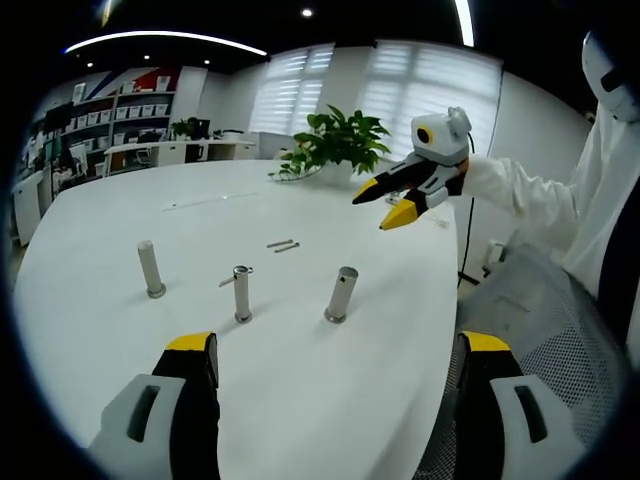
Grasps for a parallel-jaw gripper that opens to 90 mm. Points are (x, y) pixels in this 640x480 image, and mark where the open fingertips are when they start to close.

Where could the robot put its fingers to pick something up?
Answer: [[326, 286], [356, 303]]

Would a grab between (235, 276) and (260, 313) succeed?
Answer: Yes

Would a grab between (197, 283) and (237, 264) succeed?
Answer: No

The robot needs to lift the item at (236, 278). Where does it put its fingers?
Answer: [[204, 307], [262, 288]]

